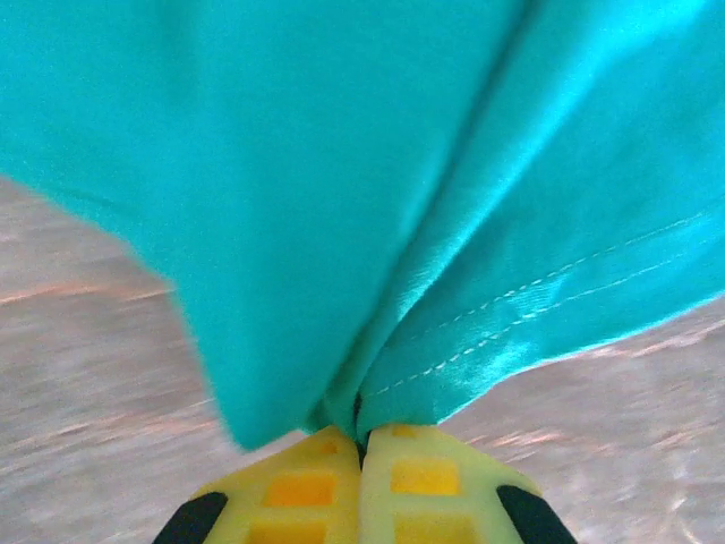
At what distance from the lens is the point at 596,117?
0.08m

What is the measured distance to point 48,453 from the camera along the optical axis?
0.423 ft

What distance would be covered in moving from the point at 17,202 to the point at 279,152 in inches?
2.30

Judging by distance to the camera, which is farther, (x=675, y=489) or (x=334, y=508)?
(x=675, y=489)

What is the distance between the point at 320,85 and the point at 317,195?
0.02m

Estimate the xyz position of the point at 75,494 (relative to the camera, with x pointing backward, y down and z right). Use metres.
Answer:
(-0.137, 0.069, -0.087)

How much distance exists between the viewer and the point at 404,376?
92mm

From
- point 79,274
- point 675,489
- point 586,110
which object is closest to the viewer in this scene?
point 586,110

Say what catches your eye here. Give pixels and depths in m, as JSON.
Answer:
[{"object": "teal t-shirt", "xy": [340, 170], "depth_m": 0.088}]

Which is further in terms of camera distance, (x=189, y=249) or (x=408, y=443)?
(x=189, y=249)

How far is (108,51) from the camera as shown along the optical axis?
0.264 ft

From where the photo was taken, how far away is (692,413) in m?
0.11

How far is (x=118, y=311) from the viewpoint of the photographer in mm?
105

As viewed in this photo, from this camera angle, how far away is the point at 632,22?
0.245 feet

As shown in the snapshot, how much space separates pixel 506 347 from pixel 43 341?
0.368 ft

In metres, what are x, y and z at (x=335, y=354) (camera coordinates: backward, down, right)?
(-0.102, 0.018, -0.005)

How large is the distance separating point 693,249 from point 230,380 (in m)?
0.11

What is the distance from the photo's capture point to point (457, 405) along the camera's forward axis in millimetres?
97
